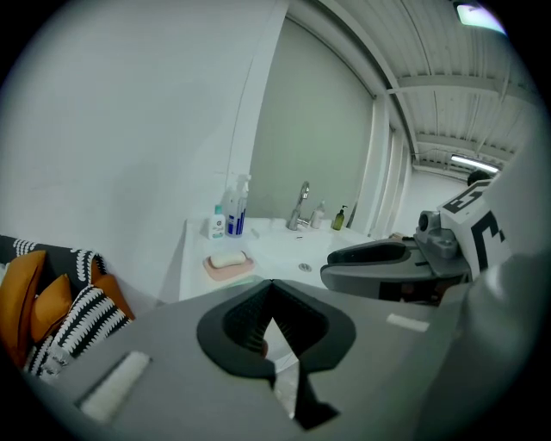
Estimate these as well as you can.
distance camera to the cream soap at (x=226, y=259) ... 322 mm.
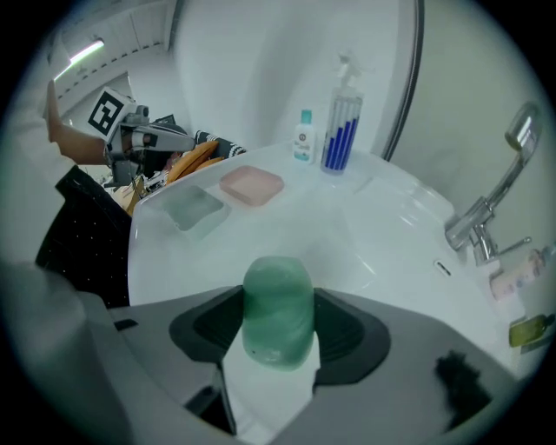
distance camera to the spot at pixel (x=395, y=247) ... 182 mm.
